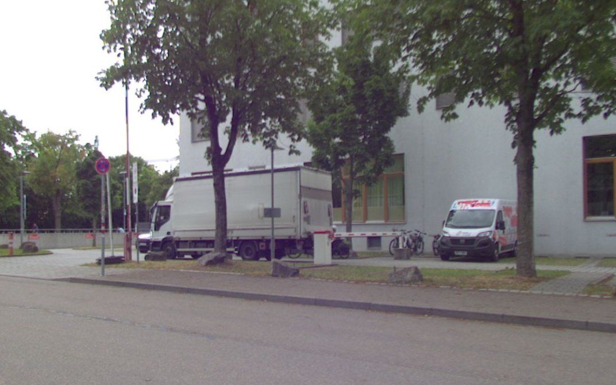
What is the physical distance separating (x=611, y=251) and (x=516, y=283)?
16044 mm

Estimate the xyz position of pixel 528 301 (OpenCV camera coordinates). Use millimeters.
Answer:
(3453, 1705, 9677)

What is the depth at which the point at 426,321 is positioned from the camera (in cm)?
855

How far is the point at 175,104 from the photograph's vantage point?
15.3 m

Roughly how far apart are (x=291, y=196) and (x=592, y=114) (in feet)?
33.9

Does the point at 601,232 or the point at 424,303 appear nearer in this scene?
the point at 424,303

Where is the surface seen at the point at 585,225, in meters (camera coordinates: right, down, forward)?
(11.36, 1.40, 25.83)

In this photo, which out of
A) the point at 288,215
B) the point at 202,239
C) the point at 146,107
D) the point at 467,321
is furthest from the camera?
the point at 202,239

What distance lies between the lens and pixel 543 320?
8.19 m

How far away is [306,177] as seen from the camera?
70.1 ft

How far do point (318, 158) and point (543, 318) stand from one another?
19988 mm

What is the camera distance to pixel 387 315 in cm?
905

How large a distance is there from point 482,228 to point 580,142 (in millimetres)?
6495

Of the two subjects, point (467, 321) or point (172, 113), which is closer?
point (467, 321)

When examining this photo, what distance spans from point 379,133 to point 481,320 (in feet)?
61.7

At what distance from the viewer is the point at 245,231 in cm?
2194

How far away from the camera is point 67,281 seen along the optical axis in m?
13.5

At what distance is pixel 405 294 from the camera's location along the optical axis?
1054cm

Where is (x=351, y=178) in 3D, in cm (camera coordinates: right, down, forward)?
(221, -70, 3145)

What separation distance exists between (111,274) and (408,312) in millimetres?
8582

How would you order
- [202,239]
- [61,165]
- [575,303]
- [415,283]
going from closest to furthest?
[575,303] < [415,283] < [202,239] < [61,165]

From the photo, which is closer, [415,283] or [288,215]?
[415,283]

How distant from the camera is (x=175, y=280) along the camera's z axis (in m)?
13.0
